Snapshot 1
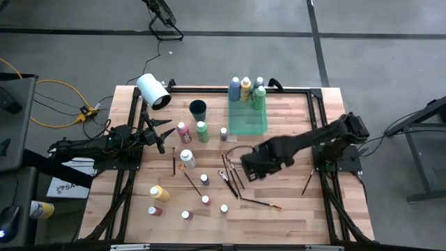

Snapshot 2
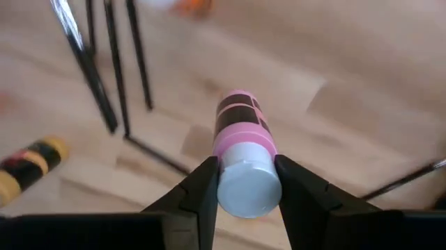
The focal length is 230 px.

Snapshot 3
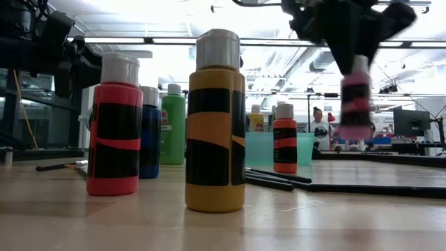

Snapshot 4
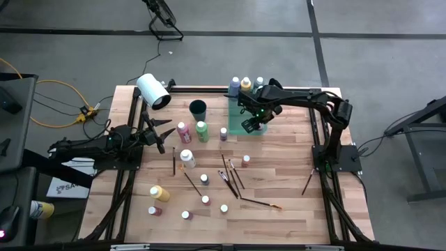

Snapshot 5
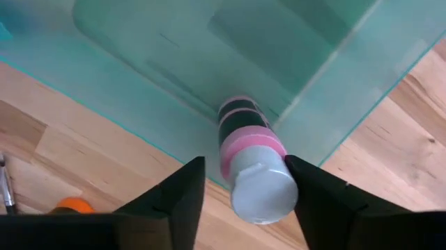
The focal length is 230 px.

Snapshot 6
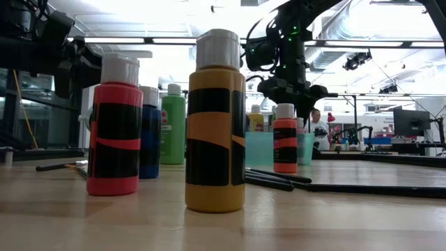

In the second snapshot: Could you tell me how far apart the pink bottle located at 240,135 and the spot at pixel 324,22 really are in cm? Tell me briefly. Just about 15.4 cm.
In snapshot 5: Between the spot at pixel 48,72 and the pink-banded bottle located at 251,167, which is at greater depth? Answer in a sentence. The more distant is the spot at pixel 48,72.
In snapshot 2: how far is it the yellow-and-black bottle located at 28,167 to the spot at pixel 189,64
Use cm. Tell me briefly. Somewhere around 17.7 cm.
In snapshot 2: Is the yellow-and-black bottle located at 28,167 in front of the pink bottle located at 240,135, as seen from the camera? Nope
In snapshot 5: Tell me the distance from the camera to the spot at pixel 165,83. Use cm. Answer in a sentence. The spot at pixel 165,83 sits about 17.0 cm away.
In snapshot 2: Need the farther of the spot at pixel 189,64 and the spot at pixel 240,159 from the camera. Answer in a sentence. The spot at pixel 189,64 lies farther out.
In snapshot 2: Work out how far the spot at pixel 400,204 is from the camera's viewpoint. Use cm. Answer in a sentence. I'd say 26.2 cm.
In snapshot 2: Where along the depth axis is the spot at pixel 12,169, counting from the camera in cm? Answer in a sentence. It's roughly 19.5 cm from the lens.
